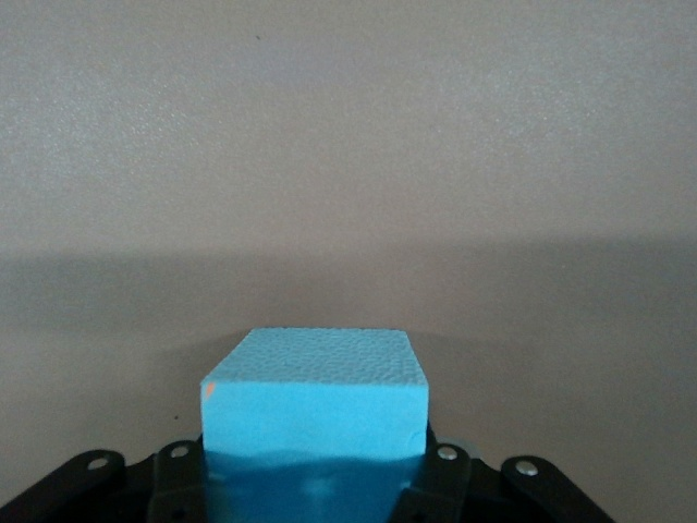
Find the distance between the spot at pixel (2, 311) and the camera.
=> The camera depth at the spot at pixel (2, 311) is 162 millimeters.
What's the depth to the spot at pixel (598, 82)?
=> The depth of the spot at pixel (598, 82) is 149 millimeters.
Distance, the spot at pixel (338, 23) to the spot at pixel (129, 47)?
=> In the real scene, the spot at pixel (338, 23) and the spot at pixel (129, 47) are separated by 74 millimeters, point to point.
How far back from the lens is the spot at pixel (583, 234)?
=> Seen from the camera, the spot at pixel (583, 234) lies at a depth of 157 millimeters.
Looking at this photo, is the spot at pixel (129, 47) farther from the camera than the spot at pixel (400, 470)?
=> yes
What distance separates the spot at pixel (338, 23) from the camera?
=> The spot at pixel (338, 23) has a depth from the camera of 145 millimeters.
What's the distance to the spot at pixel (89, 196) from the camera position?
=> The camera depth at the spot at pixel (89, 196) is 155 millimeters.
